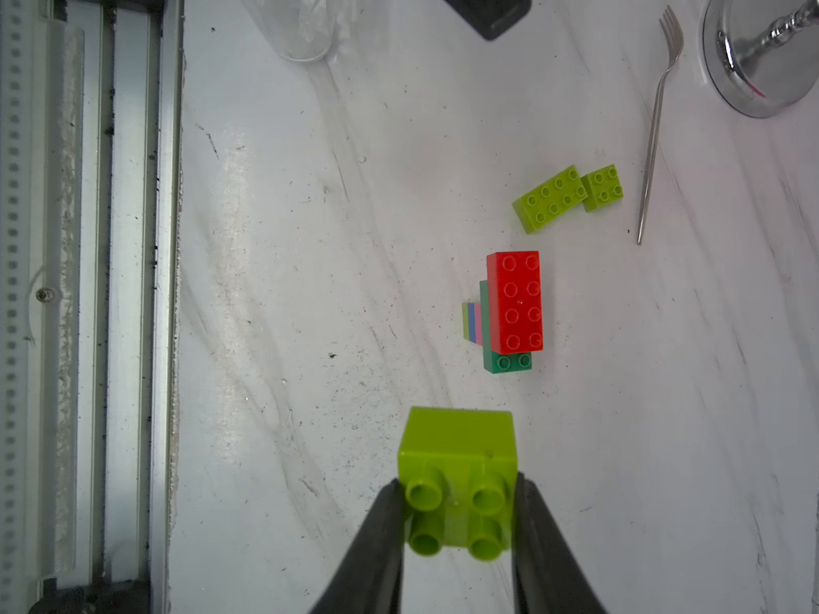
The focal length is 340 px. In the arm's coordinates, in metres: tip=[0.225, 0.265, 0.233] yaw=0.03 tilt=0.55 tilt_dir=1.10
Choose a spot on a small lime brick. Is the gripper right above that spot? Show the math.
Small lime brick: pixel (457, 453)
Going straight down, the gripper lands at: (459, 503)
Gap right in the picture ≈ -0.002 m
Gap up in the picture ≈ 0.015 m
Picture right, in the arm's axes = (cos(yaw), sin(yaw)) = (cos(0.03), sin(0.03)) = (1.000, 0.030)
Picture up, in the arm's axes = (-sin(yaw), cos(yaw)) = (-0.030, 1.000)
Move = gap right * picture right + gap up * picture up = -0.002 * (1.000, 0.030) + 0.015 * (-0.030, 1.000) = (-0.002, 0.015) m
New position = tip + move = (0.225, 0.265) + (-0.002, 0.015) = (0.223, 0.280) m
Distance to move = sqrt((-0.002)^2 + 0.015^2) = 0.015 m
Lined up (within 0.02 m)? 0.015 < 0.02, so yes
